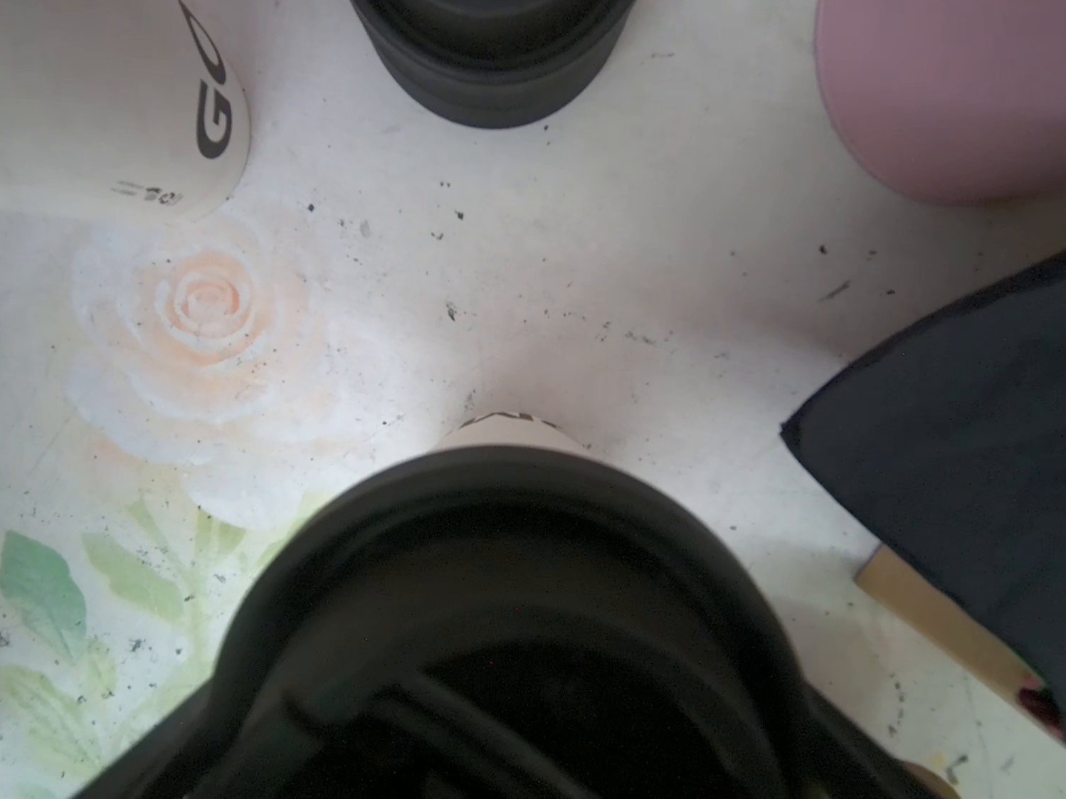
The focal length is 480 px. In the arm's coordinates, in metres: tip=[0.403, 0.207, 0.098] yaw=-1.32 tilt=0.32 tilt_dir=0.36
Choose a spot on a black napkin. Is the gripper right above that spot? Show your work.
Black napkin: at (1031, 463)
Spot straight below the gripper: (515, 498)
Error right in the picture: about 0.128 m
Error up in the picture: about 0.032 m
Picture right, in the arm's axes = (cos(yaw), sin(yaw)) = (cos(-1.32), sin(-1.32)) = (0.248, -0.969)
Picture up, in the arm's axes = (-sin(yaw), cos(yaw)) = (0.969, 0.248)
Move = error right * picture right + error up * picture up = 0.128 * (0.248, -0.969) + 0.032 * (0.969, 0.248) = (0.063, -0.116) m
New position = tip + move = (0.403, 0.207) + (0.063, -0.116) = (0.466, 0.091) m
Length of the move = sqrt(0.063^2 + (-0.116)^2) = 0.132 m
Lined up (within 0.02 m)? 0.132 >= 0.02, so no
